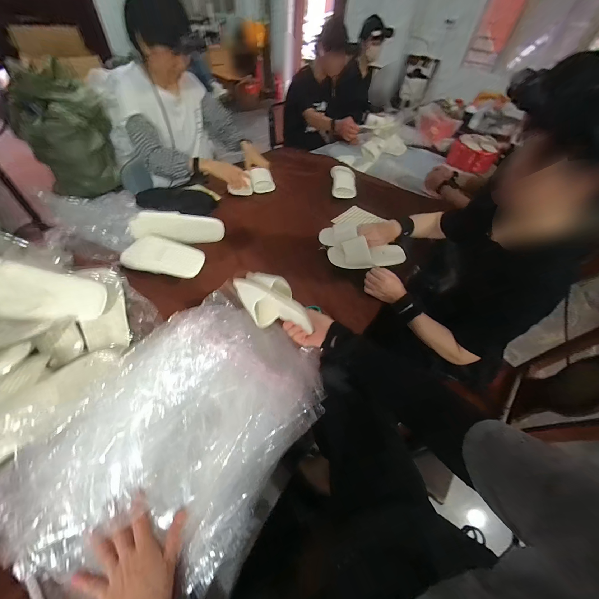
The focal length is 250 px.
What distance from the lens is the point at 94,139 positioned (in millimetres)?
2023

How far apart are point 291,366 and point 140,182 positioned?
4.018 ft

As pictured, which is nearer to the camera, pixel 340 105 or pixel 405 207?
pixel 405 207

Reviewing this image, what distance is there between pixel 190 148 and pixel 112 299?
912 mm

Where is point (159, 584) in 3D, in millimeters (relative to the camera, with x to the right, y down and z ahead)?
(-185, 378, 336)

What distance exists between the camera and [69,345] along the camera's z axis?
21.53 inches

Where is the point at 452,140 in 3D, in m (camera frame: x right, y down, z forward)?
(1.009, -1.047, 1.673)

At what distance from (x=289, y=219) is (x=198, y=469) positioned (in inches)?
33.45

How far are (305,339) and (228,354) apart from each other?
16.4cm

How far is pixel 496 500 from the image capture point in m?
0.25

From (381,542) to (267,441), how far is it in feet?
0.81

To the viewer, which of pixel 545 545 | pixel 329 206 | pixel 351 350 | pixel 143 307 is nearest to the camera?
pixel 545 545

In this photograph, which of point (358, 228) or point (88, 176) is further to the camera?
point (88, 176)

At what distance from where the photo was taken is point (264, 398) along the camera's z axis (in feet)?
1.55

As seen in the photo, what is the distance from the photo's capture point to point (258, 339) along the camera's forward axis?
21.97 inches

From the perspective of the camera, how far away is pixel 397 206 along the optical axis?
112.5 cm

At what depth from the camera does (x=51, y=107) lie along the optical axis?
5.894ft

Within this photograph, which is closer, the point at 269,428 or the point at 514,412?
the point at 269,428

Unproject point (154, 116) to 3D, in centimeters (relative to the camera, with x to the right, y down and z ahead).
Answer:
(-58.7, -73.8, 102.4)

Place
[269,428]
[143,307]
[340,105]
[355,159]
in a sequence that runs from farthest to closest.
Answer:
[340,105] > [355,159] > [143,307] > [269,428]

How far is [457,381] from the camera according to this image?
82.7 centimetres

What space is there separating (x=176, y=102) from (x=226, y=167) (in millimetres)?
393

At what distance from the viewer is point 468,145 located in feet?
5.21
